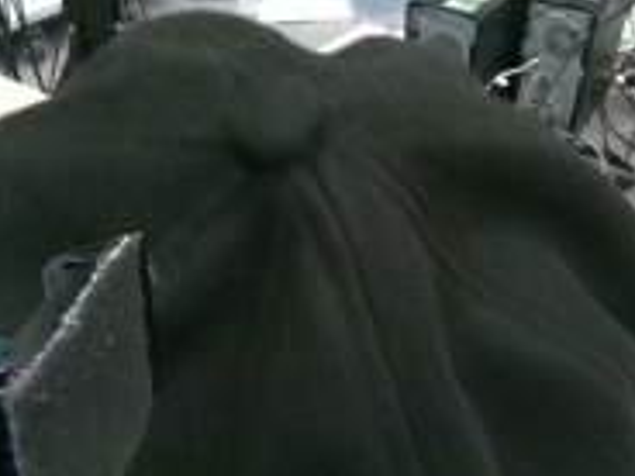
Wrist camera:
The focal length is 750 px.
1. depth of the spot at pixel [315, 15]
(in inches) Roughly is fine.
94 in.
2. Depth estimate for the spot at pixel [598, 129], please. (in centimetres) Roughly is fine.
181 cm.
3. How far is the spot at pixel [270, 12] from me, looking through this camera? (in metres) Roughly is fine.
2.44 m.
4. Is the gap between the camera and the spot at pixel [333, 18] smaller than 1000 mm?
No.
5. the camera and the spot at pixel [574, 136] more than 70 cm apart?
Yes.
